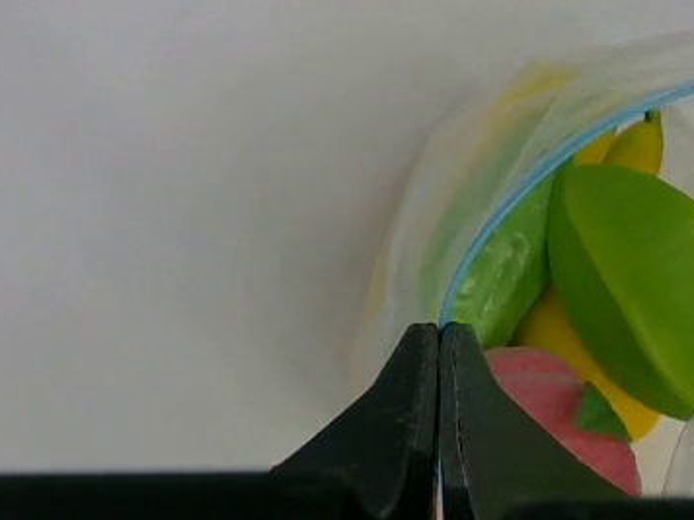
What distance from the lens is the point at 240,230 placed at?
413mm

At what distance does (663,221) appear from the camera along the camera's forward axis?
0.249m

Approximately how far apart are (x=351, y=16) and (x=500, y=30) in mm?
86

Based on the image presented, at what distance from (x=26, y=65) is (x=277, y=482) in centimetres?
43.6

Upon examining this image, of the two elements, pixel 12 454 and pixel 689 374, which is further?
pixel 12 454

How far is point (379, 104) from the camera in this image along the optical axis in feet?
1.392

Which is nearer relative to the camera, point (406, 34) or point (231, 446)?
point (231, 446)

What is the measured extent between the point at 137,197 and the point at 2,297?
8.2 cm

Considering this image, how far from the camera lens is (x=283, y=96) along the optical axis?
42.4 centimetres

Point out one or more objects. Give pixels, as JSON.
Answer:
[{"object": "blue zip strip", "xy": [474, 246]}]

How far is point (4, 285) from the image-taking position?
40.7 centimetres

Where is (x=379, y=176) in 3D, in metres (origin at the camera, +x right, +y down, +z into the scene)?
(0.018, -0.046, 0.418)

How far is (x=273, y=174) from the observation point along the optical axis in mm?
418

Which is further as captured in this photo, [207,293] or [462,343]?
[207,293]

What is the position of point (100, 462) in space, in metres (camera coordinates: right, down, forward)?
(-0.121, 0.101, 0.395)

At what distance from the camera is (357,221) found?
41.5 centimetres

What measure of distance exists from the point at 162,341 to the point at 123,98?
132 mm

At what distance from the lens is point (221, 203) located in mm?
415
